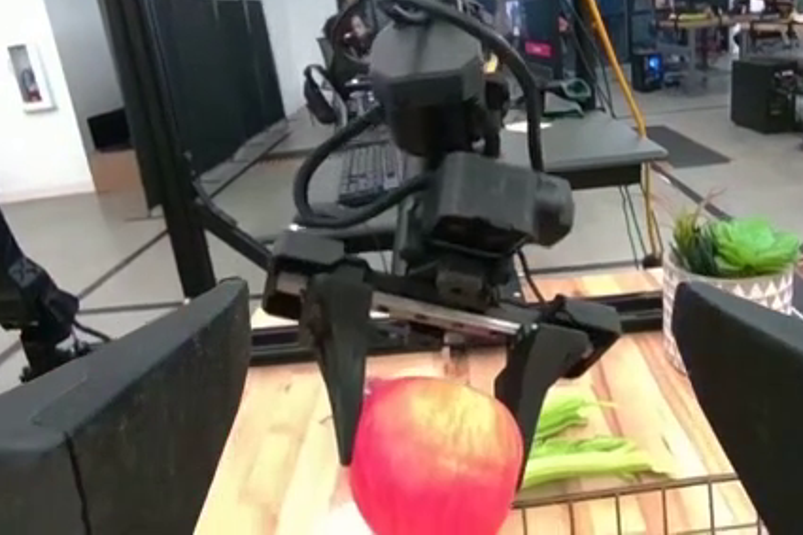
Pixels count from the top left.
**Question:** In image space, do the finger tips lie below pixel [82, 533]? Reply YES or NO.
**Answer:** NO

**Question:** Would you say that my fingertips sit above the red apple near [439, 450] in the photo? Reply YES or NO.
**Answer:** YES

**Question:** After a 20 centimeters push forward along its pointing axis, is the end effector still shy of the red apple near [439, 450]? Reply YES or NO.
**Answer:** NO

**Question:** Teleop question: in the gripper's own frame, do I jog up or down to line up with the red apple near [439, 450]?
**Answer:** down

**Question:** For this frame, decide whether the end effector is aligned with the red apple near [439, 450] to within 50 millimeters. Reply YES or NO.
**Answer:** NO

